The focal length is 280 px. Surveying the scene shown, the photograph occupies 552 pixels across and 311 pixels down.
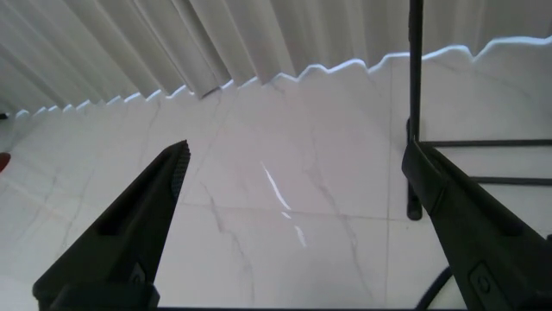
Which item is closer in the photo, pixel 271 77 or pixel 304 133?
pixel 304 133

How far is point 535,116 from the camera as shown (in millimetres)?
913

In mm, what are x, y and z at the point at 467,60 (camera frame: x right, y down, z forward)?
(806, -401, 1160)

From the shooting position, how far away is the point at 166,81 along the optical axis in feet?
5.622

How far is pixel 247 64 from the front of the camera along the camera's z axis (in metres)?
1.484

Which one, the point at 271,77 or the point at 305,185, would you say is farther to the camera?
the point at 271,77

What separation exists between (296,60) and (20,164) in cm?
193.3

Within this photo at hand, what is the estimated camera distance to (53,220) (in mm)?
1388

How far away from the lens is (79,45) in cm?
163.4

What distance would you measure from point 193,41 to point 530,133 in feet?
4.789

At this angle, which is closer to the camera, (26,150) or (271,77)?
(271,77)

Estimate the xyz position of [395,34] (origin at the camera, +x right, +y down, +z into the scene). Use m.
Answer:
(0.539, -0.536, 1.236)

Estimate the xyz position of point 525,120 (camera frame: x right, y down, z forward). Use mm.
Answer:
(828, -117, 914)

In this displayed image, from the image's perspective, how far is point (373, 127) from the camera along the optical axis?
1095 mm

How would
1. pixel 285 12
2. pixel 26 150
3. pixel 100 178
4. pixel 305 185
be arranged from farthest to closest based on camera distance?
1. pixel 26 150
2. pixel 100 178
3. pixel 285 12
4. pixel 305 185

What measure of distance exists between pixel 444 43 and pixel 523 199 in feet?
2.463

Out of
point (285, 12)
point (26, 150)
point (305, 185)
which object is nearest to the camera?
point (305, 185)

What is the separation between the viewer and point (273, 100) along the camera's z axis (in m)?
1.405

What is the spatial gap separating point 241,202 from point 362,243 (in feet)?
1.540

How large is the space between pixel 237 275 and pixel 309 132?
623mm

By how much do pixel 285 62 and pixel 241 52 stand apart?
0.745 ft

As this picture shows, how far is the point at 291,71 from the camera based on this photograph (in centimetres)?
144.0

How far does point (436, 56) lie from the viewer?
4.015ft
